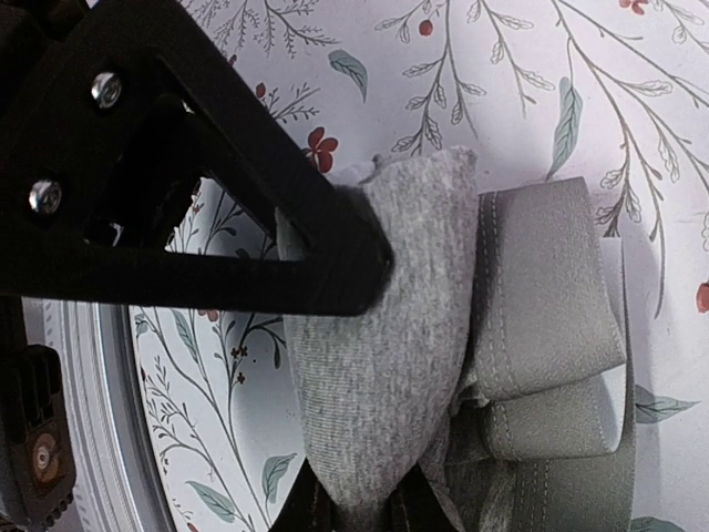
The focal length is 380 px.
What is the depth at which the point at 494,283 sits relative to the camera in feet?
0.252

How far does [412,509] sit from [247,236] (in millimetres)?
116

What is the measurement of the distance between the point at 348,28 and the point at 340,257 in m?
0.116

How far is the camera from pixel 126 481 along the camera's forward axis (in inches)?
7.04

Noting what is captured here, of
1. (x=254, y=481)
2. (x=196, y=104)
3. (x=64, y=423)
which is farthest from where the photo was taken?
(x=254, y=481)

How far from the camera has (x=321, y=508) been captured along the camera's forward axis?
0.062m

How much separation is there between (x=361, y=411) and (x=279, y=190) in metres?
0.045

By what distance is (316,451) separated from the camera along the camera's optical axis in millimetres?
69

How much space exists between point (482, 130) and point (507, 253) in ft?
0.164

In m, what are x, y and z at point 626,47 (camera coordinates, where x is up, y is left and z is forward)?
(0.070, -0.088, 0.087)

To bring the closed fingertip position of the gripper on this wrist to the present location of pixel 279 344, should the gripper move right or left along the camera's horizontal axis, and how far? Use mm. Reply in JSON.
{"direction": "left", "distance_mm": 29}

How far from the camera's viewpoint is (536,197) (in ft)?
0.261

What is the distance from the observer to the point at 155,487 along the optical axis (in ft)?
0.606

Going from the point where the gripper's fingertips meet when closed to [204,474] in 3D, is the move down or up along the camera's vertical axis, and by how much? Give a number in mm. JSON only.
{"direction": "down", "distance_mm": 46}

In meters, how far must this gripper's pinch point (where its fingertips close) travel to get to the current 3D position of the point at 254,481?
0.069

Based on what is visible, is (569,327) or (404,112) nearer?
(569,327)

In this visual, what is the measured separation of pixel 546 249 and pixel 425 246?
0.027 m

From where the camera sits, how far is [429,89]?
118 millimetres

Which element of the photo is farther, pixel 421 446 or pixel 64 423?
pixel 64 423

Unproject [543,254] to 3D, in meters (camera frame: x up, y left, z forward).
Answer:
(0.002, -0.040, 0.073)

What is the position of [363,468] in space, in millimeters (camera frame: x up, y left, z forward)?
(-39, -1, 64)

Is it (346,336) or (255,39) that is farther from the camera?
(255,39)

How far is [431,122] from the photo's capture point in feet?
0.381

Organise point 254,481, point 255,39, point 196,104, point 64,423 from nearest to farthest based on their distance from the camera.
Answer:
1. point 196,104
2. point 64,423
3. point 254,481
4. point 255,39

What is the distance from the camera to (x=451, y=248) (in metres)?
0.070

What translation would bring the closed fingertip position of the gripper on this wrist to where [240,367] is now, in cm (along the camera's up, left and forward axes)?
(1.1, 4.7, 4.8)

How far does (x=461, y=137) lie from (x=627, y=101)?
5.6cm
